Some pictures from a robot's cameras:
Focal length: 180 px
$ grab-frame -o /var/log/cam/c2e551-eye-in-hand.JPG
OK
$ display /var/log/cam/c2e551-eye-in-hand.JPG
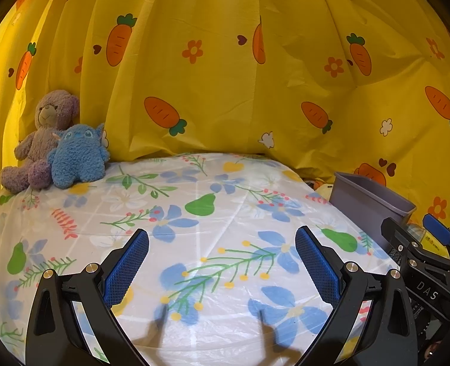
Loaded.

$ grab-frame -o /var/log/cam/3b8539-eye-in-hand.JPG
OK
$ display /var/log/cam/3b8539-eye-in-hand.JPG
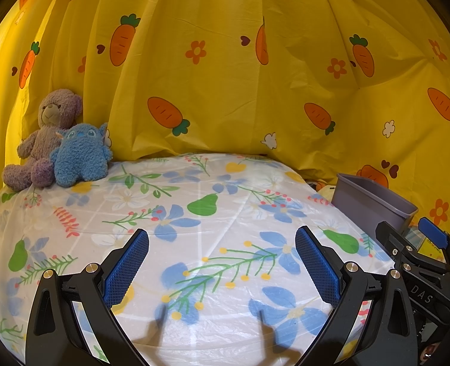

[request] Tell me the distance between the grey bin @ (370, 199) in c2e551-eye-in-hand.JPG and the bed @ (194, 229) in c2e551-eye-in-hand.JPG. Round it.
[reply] 36 centimetres
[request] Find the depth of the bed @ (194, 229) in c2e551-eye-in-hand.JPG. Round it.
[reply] 30 centimetres
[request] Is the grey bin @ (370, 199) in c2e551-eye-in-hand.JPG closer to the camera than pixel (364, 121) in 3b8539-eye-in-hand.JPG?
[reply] yes
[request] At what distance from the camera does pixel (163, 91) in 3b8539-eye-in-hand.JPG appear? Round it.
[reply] 49 centimetres
